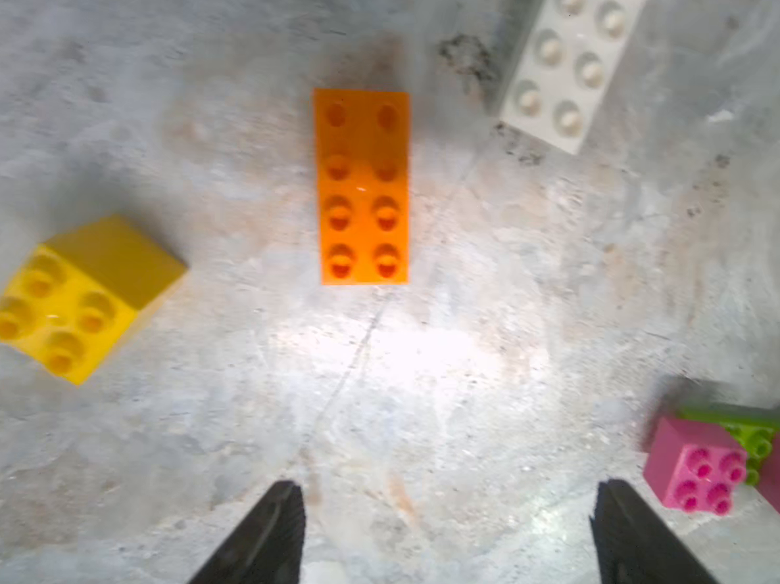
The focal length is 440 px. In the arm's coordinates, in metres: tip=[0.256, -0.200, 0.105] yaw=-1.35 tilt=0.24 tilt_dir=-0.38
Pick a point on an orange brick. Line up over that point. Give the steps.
Orange brick: pixel (362, 121)
Where the gripper would land: (417, 308)
Offset right in the image ≈ -0.019 m
Offset up in the image ≈ 0.073 m
Image right, in the arm's axes = (cos(yaw), sin(yaw)) = (cos(-1.35), sin(-1.35)) = (0.219, -0.976)
Image up, in the arm's axes = (-sin(yaw), cos(yaw)) = (0.976, 0.219)
Move = offset right × image right + offset up × image up = -0.019 × (0.219, -0.976) + 0.073 × (0.976, 0.219) = (0.067, 0.035) m
Target = tip + move = (0.256, -0.200) + (0.067, 0.035) = (0.323, -0.165) m
Distance to move = √(0.067² + 0.035²) = 0.076 m
Already lined up (within 0.02 m)? 0.076 ≥ 0.02, so no
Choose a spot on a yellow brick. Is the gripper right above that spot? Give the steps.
Yellow brick: pixel (95, 280)
Where the gripper would land: (417, 308)
Offset right in the image ≈ -0.099 m
Offset up in the image ≈ 0.031 m
Image right, in the arm's axes = (cos(yaw), sin(yaw)) = (cos(-1.35), sin(-1.35)) = (0.219, -0.976)
Image up, in the arm's axes = (-sin(yaw), cos(yaw)) = (0.976, 0.219)
Move = offset right × image right + offset up × image up = -0.099 × (0.219, -0.976) + 0.031 × (0.976, 0.219) = (0.009, 0.103) m
Target = tip + move = (0.256, -0.200) + (0.009, 0.103) = (0.265, -0.097) m
Distance to move = √(0.009² + 0.103²) = 0.103 m
Lined up (within 0.02 m)? 0.103 ≥ 0.02, so no
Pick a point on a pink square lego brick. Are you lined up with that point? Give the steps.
Pink square lego brick: pixel (695, 466)
Where the gripper would land: (417, 308)
Offset right in the image ≈ 0.118 m
Offset up in the image ≈ -0.065 m
Image right, in the arm's axes = (cos(yaw), sin(yaw)) = (cos(-1.35), sin(-1.35)) = (0.219, -0.976)
Image up, in the arm's axes = (-sin(yaw), cos(yaw)) = (0.976, 0.219)
Move = offset right × image right + offset up × image up = 0.118 × (0.219, -0.976) + (-0.065) × (0.976, 0.219) = (-0.038, -0.129) m
Target = tip + move = (0.256, -0.200) + (-0.038, -0.129) = (0.218, -0.329) m
Distance to move = √((-0.038)² + (-0.129)²) = 0.134 m
Lined up (within 0.02 m)? 0.134 ≥ 0.02, so no
